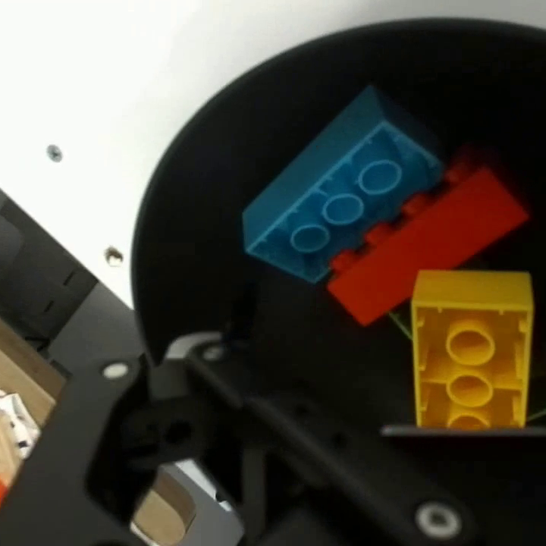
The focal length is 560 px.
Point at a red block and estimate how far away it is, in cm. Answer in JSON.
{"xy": [448, 226], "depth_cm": 15.6}
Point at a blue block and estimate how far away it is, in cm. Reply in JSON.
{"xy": [368, 164], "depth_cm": 15.3}
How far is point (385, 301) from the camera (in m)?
0.176
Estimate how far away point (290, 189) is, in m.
0.161
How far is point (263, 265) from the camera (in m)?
0.199
